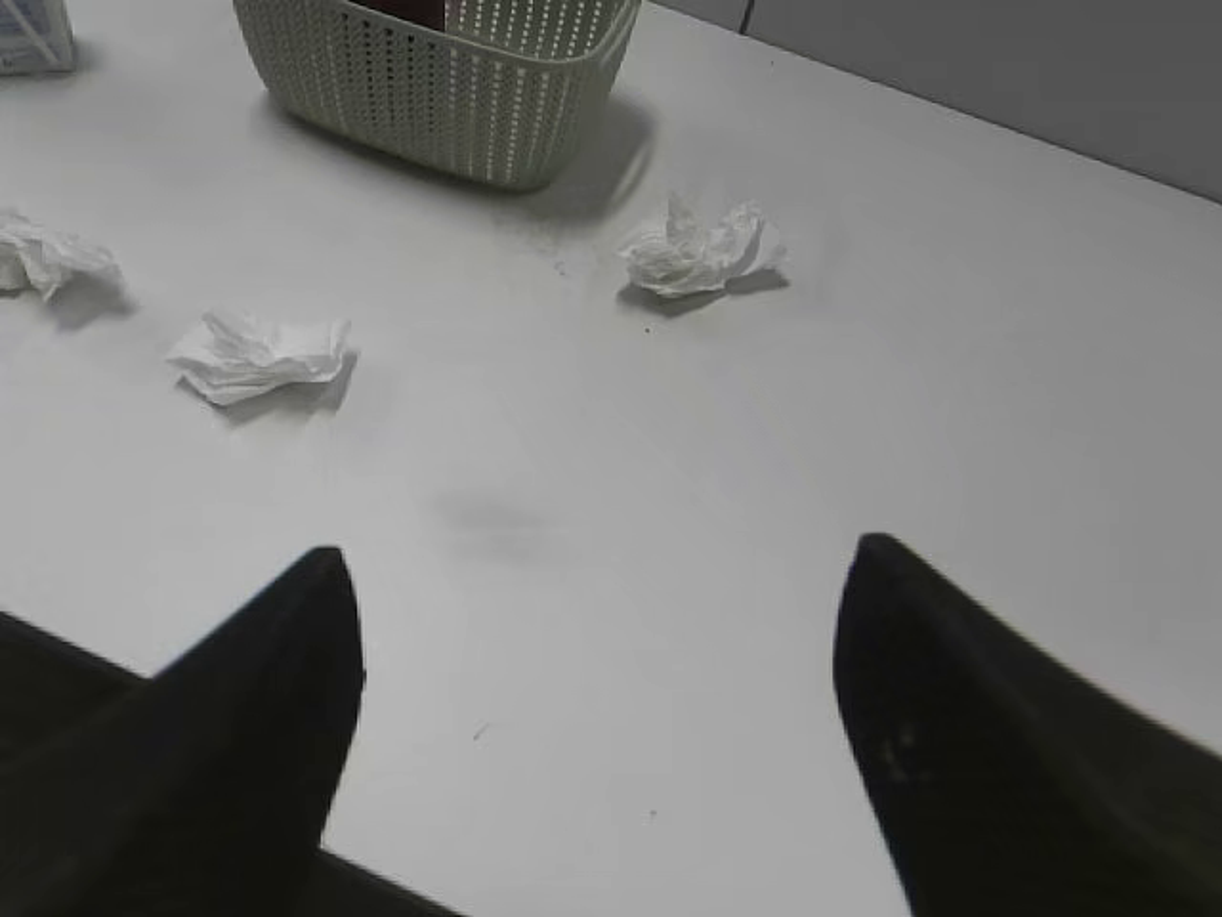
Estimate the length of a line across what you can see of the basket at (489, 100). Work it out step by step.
Real span ≈ 18.0 cm
Opposite edges: (272, 94), (608, 94)
Span in pixels = 608 - 272 = 336 px
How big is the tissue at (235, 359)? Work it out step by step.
Real span ≈ 7.1 cm
Opposite edges: (169, 355), (342, 367)
Span in pixels = √((342 - 169)² + (367 - 355)²) = 173 px
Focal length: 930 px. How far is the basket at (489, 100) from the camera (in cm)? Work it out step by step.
Depth = focal length · real span / span in pixels = 930 · 18.0 / 336 = 49.8 cm
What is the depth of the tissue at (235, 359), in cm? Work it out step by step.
Depth = focal length · real span / span in pixels = 930 · 7.1 / 173 = 38.2 cm
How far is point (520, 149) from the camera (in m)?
0.491
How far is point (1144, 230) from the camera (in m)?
0.603
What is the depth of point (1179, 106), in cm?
60.3
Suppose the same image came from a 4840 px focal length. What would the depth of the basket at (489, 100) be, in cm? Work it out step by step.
Depth = focal length · real span / span in pixels = 4840 · 18.0 / 336 = 259.3 cm
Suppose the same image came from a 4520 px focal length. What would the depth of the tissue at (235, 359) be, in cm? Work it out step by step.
Depth = focal length · real span / span in pixels = 4520 · 7.1 / 173 = 185.5 cm
